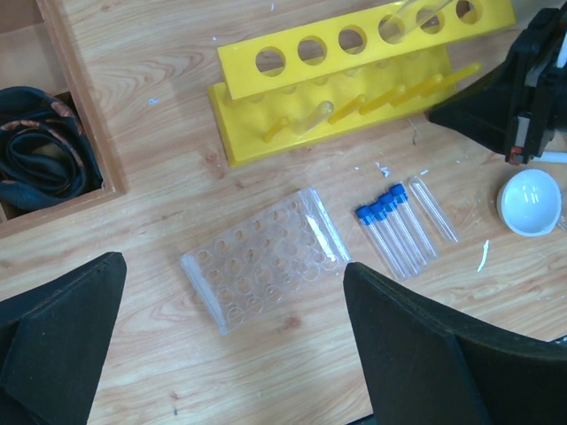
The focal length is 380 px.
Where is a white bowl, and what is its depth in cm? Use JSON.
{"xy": [529, 203], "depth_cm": 37.5}
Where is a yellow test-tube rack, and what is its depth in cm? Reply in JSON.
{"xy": [286, 106], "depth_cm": 35.0}
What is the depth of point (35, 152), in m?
0.306
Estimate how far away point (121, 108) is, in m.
0.349
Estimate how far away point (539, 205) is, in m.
0.374
